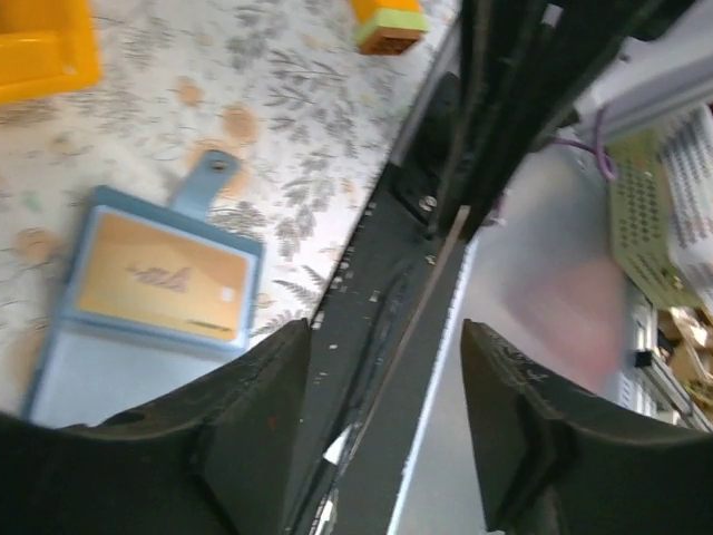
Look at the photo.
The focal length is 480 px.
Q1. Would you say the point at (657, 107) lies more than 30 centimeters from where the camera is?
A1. yes

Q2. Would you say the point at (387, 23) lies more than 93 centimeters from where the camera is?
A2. no

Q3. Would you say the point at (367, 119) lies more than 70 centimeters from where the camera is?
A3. no

